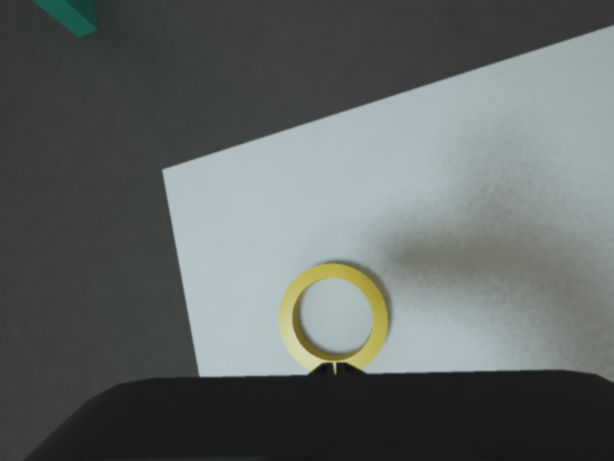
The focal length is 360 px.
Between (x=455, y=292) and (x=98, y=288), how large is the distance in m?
1.236

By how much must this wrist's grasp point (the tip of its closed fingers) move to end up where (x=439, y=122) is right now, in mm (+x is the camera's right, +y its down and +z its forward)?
(124, -159, 235)

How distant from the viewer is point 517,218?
0.341m

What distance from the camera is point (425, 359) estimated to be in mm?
340

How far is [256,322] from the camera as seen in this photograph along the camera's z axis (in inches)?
14.74

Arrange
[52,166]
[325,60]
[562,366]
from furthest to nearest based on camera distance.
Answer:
[52,166]
[325,60]
[562,366]

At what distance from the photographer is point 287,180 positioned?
15.28 inches

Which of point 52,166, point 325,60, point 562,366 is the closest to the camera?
point 562,366

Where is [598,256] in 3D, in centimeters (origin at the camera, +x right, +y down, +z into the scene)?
(26.1, 2.4, 32.4)

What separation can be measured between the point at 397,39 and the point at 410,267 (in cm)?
103.5

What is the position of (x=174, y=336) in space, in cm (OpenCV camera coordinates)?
(-42.5, 33.9, 115.7)

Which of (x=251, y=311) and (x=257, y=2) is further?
(x=257, y=2)

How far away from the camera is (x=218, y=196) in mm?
401

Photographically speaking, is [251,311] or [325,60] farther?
[325,60]

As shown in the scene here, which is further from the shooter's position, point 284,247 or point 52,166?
point 52,166

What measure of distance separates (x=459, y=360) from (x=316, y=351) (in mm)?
133

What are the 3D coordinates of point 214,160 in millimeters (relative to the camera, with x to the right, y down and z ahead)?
(-104, -78, 407)

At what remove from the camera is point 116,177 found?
50.12 inches

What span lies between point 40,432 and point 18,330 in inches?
13.74

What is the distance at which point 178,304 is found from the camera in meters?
1.168

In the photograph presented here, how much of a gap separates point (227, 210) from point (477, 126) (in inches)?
10.66

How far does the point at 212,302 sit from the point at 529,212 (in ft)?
1.070

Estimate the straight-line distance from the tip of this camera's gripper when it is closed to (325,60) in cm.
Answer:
121.6

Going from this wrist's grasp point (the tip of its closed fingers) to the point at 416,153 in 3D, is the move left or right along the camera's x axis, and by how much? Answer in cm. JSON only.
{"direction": "right", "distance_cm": 10.1}

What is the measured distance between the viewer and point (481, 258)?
0.342m

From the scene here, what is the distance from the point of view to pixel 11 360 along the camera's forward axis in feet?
4.121

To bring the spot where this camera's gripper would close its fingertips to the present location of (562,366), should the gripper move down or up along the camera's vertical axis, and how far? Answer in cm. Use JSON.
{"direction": "down", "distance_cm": 6.9}
